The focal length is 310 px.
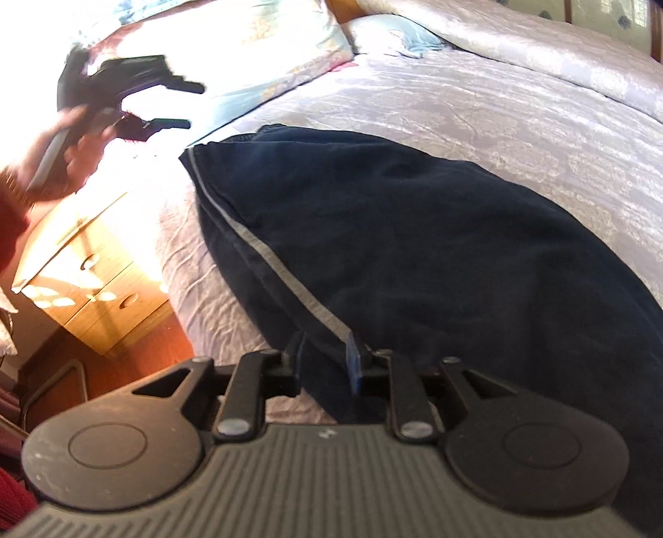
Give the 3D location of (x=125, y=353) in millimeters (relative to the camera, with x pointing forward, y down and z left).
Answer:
(817, 280, 634)

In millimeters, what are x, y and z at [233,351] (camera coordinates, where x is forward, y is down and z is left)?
(211, 61, 65)

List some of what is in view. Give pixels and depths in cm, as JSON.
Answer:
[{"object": "wooden nightstand", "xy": [95, 282], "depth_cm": 66.7}, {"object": "dark navy pants", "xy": [414, 231], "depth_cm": 23.3}]

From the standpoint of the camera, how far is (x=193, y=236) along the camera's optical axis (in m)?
0.32

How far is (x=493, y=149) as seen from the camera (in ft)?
1.08

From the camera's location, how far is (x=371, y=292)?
21.2cm

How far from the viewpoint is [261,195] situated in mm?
297

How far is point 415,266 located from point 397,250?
0.066 ft

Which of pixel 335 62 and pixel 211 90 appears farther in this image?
pixel 335 62

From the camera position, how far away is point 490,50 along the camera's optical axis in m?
0.61

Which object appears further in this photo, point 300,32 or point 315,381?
point 300,32

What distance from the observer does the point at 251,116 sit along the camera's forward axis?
0.58m

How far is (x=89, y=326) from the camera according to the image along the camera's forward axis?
0.71 metres

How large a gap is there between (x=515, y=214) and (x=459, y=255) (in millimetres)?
63

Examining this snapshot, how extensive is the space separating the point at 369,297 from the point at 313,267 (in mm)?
50

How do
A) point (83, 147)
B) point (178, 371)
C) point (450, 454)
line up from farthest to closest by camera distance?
point (83, 147), point (178, 371), point (450, 454)

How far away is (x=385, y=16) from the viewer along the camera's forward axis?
0.75 metres

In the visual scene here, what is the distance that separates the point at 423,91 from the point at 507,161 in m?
0.28
